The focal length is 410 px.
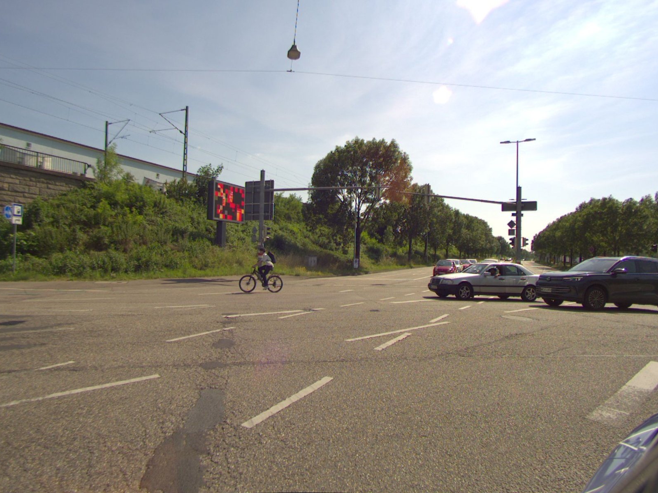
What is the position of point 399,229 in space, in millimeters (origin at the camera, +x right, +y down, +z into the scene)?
(10937, -2603, 64152)

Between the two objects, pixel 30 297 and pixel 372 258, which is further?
pixel 372 258

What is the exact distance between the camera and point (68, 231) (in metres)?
22.1

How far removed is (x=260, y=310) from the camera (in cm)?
1006

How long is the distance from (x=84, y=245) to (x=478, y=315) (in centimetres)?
2153

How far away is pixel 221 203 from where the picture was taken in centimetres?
2963

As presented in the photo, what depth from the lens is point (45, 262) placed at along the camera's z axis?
794 inches

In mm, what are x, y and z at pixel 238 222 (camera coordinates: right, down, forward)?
(-7146, -1802, 31661)

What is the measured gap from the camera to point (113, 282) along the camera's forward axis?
1936 centimetres

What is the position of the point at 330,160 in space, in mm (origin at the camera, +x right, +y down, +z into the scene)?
(111, -8453, 41388)

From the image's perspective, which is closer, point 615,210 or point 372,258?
point 615,210

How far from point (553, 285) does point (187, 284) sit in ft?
51.2

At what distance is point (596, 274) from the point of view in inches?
492

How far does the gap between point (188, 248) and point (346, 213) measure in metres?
23.1

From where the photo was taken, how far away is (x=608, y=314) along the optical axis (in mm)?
10859

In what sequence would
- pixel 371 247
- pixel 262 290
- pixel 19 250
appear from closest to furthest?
pixel 262 290
pixel 19 250
pixel 371 247

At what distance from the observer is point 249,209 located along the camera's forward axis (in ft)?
83.2

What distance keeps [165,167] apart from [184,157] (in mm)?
35288

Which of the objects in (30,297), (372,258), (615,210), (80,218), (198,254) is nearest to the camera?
(30,297)

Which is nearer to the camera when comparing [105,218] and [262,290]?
[262,290]

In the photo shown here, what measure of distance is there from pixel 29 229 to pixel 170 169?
49217mm

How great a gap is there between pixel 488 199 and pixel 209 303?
21.1m

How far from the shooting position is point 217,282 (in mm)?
21636
